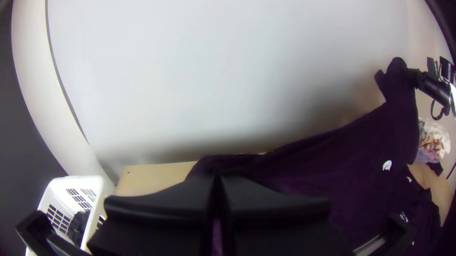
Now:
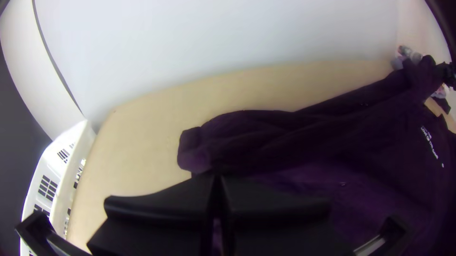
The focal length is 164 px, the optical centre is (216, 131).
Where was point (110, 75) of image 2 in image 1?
[122, 120]
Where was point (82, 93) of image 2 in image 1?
[91, 128]
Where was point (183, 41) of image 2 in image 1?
[197, 103]
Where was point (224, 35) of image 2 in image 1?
[238, 103]
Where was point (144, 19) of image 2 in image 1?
[160, 74]
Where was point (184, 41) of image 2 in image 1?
[198, 104]
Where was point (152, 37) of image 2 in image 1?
[167, 94]
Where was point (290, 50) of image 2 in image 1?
[298, 118]
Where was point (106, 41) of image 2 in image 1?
[120, 87]
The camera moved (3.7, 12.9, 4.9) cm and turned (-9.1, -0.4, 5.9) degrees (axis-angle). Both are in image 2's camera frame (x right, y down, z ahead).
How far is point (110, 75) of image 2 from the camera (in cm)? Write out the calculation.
Match in image 1: (122, 120)
Lens distortion: too large to triangulate
Depth ≈ 53.1 cm
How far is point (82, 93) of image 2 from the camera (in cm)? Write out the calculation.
Match in image 1: (91, 128)
Lens distortion: too large to triangulate
Depth ≈ 56.6 cm
